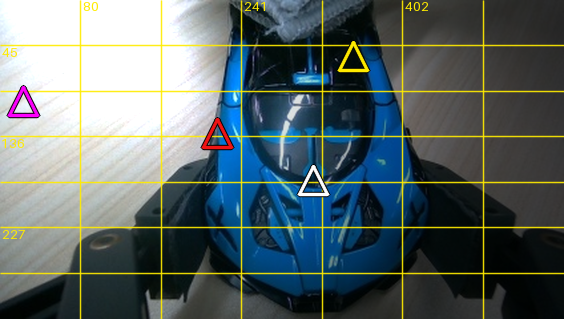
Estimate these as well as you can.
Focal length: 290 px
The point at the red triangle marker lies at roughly 8.6 centimeters from the camera.
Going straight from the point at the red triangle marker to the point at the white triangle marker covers 3.2 centimeters.
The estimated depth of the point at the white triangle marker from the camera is 7.8 centimeters.
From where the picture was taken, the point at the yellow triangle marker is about 9.1 centimeters away.
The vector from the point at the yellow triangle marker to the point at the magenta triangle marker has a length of 14.8 centimeters.
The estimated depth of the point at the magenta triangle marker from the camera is 13.2 centimeters.
